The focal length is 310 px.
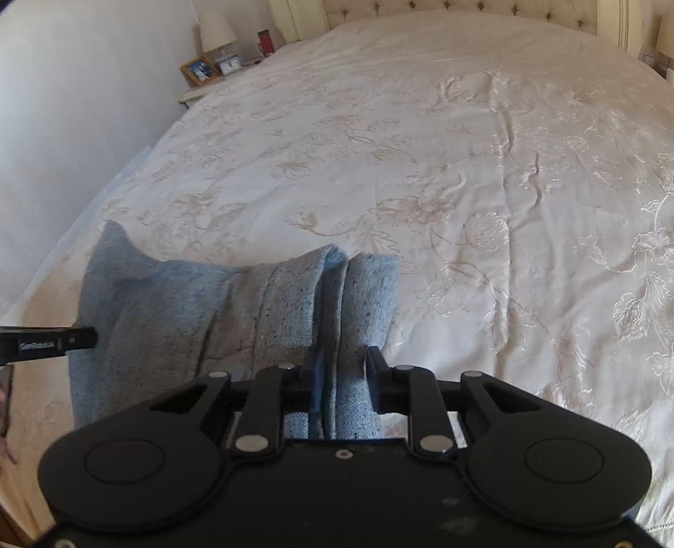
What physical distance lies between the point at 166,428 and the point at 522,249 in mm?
332

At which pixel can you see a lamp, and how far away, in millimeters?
[216, 28], 1277 millimeters

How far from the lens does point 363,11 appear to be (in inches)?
45.64

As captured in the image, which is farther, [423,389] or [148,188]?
[148,188]

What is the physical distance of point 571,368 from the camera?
21.2 cm

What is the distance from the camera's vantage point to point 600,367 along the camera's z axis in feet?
0.667

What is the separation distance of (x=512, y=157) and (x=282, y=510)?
1.580ft

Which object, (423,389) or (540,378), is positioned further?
(540,378)

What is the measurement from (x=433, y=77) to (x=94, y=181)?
1.493 m

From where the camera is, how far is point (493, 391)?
0.079 metres

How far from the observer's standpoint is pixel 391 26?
981 millimetres

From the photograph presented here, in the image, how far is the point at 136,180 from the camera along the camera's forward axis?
64.5cm

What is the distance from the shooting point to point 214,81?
1405 mm

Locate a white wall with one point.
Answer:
[84, 105]

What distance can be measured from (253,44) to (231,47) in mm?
148

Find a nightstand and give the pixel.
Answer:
(197,90)

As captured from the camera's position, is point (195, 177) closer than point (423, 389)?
No

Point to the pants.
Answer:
(219, 320)

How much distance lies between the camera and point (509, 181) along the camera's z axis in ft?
1.176

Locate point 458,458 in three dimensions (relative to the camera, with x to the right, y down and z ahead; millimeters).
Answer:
(22, 36, 52)

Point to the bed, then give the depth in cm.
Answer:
[463,147], 42.2 cm

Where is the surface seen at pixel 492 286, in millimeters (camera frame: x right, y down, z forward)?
(136, 10, 276)
